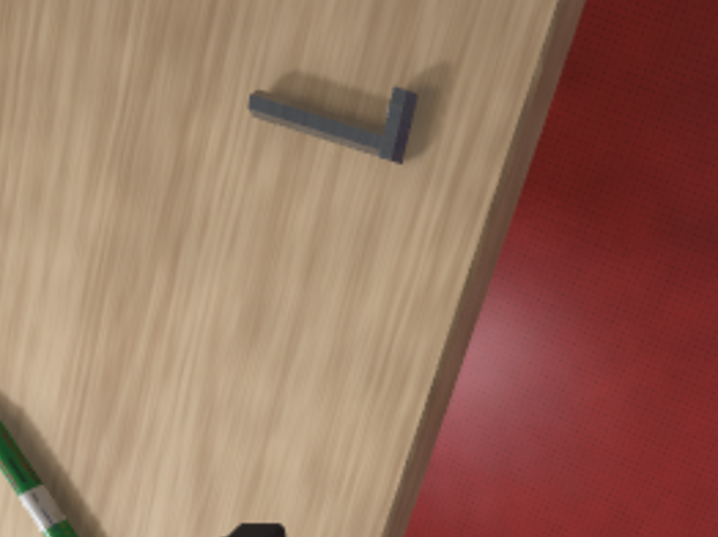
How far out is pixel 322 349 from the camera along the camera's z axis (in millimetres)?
300

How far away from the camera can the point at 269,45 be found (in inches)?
11.93

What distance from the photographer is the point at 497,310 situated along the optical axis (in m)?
1.088

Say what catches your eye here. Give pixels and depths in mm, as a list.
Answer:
- pen (34,494): 351 mm
- hex key (341,124): 283 mm

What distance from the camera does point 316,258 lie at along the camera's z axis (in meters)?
0.299

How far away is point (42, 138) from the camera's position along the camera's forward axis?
346 mm

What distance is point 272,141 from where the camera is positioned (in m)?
0.304

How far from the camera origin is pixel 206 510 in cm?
32.6

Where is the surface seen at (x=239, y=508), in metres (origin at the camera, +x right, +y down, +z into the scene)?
(-0.048, 0.100, 0.320)

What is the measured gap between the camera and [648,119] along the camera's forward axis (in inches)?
39.05
